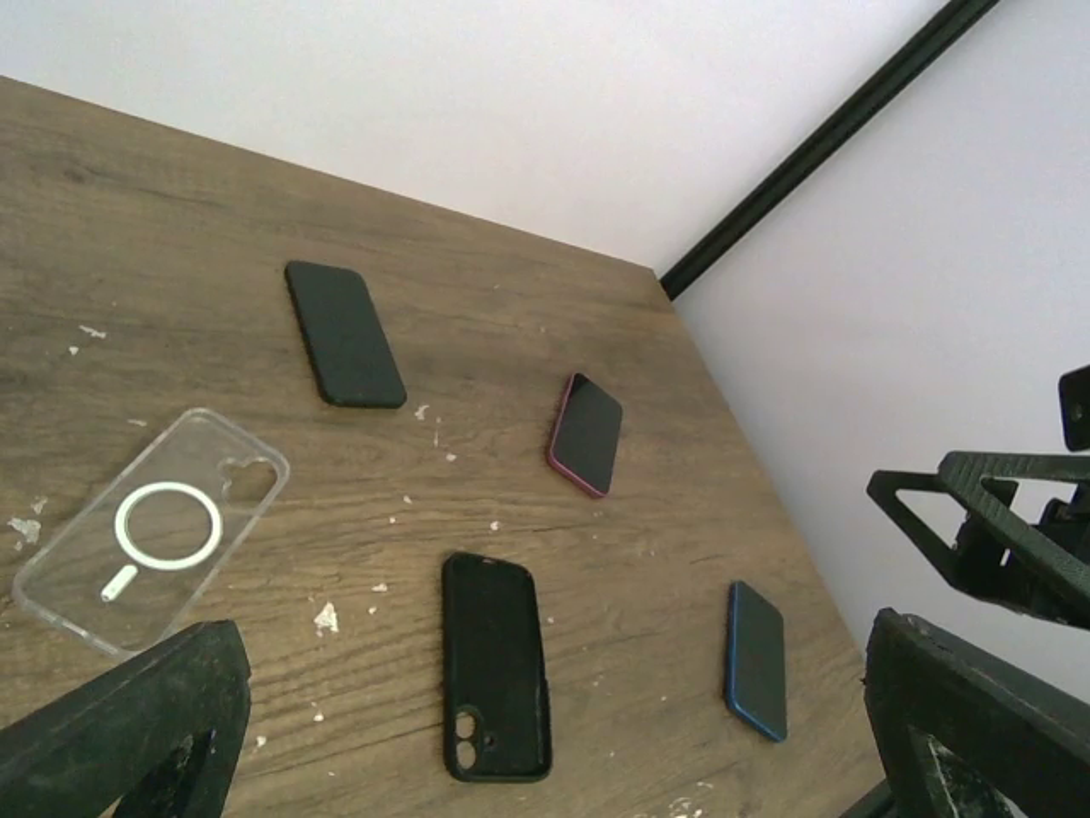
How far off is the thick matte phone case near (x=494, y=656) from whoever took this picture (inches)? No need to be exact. 18
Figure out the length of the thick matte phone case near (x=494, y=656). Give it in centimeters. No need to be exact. 15
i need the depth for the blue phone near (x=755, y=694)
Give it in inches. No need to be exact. 24
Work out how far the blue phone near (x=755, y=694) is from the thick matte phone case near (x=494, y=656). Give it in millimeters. 275
